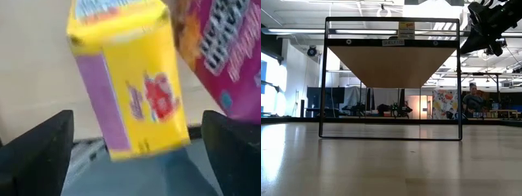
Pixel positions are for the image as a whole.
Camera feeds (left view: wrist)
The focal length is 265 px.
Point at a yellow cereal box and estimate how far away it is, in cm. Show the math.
Pixel: (128, 68)
Endpoints: (81, 75), (175, 53)
Span in pixels = √((175 − 81)² + (75 − 53)²) = 97 px
Real span ≈ 4.1 cm
Depth = focal length × real span / span in pixels = 265 × 4.1 / 97 = 11.2 cm
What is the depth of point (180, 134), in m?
0.128
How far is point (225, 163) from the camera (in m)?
0.088
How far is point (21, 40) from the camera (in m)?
0.229
